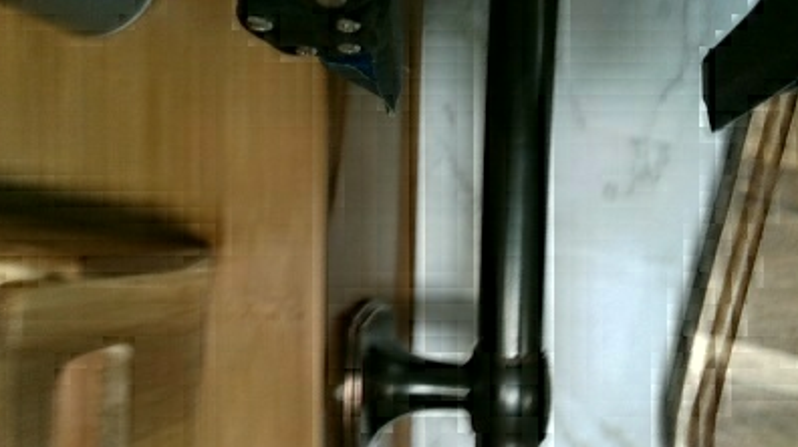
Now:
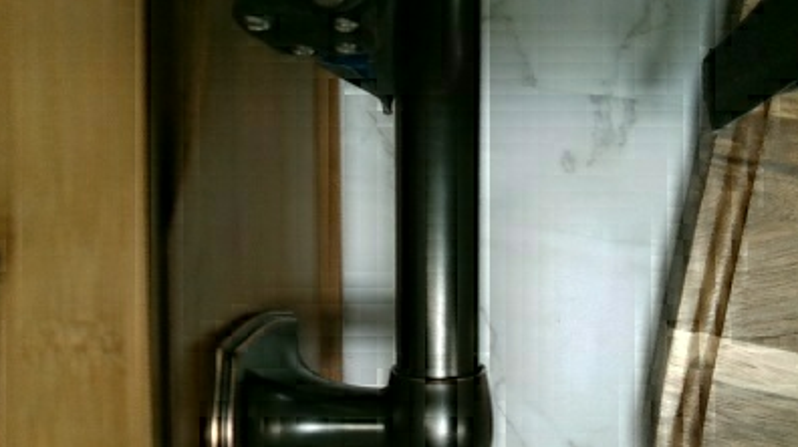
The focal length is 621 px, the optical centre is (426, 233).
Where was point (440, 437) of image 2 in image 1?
[512, 407]
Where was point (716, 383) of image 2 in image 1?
[728, 380]
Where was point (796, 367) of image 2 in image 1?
[797, 370]
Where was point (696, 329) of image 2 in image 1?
[713, 335]
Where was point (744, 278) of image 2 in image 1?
[756, 295]
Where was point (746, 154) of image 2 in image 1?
[761, 193]
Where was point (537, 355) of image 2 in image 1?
[577, 351]
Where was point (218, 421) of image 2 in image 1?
[348, 379]
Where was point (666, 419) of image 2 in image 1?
[685, 407]
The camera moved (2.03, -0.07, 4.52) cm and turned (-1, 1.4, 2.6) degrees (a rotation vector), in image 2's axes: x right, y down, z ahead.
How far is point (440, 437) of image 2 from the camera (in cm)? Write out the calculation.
In image 1: (512, 407)
Lens distortion: small
Corrected for the turn = (512, 407) rotated by (1, -1.4, -2.6) degrees = (504, 391)
Disparity in x = 504 − 440 = 64 px
Pixels from centre = 504 − 426 = 78 px
Depth = (focal length × move right − pixels from centre × move ahead) / disparity = (621 × 2.03 − 78 × 4.52) / 64 = (1260.63 − 352.56) / 64 = 908.07 / 64 = 14.2 cm
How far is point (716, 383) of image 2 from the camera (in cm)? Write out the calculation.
In image 1: (728, 380)
Lens distortion: small
Corrected for the turn = (728, 380) rotated by (1, -1.4, -2.6) degrees = (714, 354)
Disparity in y = 354 − 383 = -29 px
Pixels from centre = 354 − 233 = 121 px
Depth = (focal length × move down − pixels from centre × move ahead) / disparity = (621 × (-0.07) − 121 × 4.52) / (-29) = (-43.47 − 546.92) / (-29) = -590.39 / (-29) = 20.4 cm
